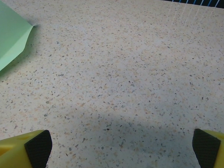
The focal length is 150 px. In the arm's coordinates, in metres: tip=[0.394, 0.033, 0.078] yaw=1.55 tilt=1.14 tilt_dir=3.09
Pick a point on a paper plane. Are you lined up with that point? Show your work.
Paper plane: at (9, 35)
Where the gripper would land if lowered straight down: (118, 161)
Offset right in the image: about -0.179 m
Offset up in the image: about 0.179 m
Image right, in the arm's axes = (cos(yaw), sin(yaw)) = (cos(1.55), sin(1.55)) = (0.021, 1.000)
Image up, in the arm's axes = (-sin(yaw), cos(yaw)) = (-1.000, 0.021)
Move = offset right * image right + offset up * image up = -0.179 * (0.021, 1.000) + 0.179 * (-1.000, 0.021) = (-0.183, -0.175) m
Goal = tip + move = (0.394, 0.033) + (-0.183, -0.175) = (0.211, -0.142) m
Distance to move = sqrt((-0.183)^2 + (-0.175)^2) = 0.253 m
Lined up (within 0.02 m)? 0.253 >= 0.02, so no
